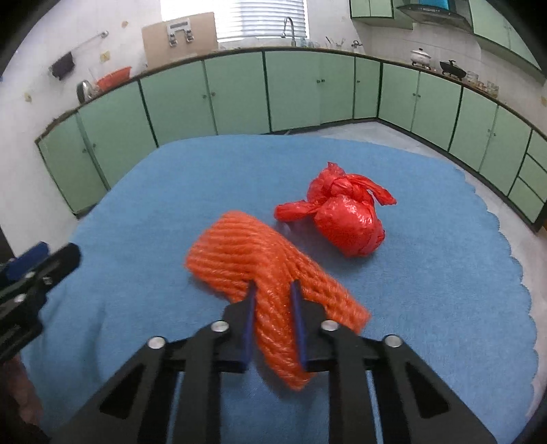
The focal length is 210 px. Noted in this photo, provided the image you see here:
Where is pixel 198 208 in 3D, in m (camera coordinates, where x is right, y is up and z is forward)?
(-0.080, 0.026, 0.212)

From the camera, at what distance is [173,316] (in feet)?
0.426

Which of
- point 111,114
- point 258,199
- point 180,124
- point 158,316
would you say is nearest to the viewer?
point 158,316

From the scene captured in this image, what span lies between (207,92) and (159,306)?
4.835ft

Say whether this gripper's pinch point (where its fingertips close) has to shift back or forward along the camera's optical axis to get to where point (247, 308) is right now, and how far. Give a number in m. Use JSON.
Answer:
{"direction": "back", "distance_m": 0.036}

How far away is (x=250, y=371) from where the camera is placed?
104mm

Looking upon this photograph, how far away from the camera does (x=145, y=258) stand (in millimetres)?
169

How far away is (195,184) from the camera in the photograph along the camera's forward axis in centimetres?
24.7

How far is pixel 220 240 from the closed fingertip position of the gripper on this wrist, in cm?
5.1

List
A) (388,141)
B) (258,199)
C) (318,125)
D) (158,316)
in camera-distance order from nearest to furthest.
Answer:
(158,316)
(258,199)
(388,141)
(318,125)

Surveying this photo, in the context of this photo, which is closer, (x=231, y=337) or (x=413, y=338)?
(x=231, y=337)

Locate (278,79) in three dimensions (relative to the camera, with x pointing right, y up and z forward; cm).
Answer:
(2.9, 116.0, 128.6)

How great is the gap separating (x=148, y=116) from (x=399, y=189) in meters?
1.470

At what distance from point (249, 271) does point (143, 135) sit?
145.8 cm

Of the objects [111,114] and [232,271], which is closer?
[232,271]

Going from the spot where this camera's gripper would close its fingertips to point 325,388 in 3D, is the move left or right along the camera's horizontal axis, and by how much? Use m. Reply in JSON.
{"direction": "right", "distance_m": 0.028}

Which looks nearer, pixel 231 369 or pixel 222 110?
pixel 231 369

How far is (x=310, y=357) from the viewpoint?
0.064 metres

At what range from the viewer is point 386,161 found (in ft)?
0.852

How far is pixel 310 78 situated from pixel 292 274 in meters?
1.816

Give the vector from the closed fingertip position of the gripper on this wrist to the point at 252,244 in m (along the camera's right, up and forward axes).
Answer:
(-0.015, 0.029, 0.004)

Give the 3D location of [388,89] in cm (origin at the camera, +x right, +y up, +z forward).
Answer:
(122.5, 154.3, 161.7)

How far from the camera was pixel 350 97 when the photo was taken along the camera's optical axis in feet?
5.425

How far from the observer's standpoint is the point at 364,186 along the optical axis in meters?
0.139

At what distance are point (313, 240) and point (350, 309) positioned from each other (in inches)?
2.78

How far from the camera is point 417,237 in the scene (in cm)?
16.1

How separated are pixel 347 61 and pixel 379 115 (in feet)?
2.678
